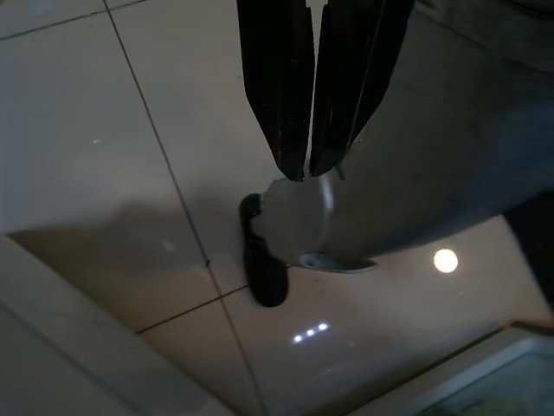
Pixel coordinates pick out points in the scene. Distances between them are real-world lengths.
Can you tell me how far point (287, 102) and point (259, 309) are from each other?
0.519 meters

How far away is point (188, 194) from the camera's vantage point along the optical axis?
55.9cm

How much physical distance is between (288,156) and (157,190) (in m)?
0.503

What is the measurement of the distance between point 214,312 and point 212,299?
0.021m

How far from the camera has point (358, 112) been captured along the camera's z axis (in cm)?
8.0

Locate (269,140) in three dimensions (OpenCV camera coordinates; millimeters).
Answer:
(-2, -18, 87)

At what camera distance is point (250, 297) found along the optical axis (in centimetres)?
56.1

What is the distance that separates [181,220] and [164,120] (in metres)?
0.167

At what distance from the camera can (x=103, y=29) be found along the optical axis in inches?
22.07

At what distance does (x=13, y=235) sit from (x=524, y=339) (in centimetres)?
80.0

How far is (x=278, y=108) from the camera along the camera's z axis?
0.252 ft

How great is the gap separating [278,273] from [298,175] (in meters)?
0.473

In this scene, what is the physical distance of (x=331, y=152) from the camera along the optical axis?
91 millimetres

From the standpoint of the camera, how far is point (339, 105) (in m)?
0.078

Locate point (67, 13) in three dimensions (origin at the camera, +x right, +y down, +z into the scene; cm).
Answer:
(-34.2, -32.7, 55.5)

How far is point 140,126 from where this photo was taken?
0.556 m

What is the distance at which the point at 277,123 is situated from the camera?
80 mm

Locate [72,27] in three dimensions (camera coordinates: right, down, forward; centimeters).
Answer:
(-33.5, -30.4, 55.4)
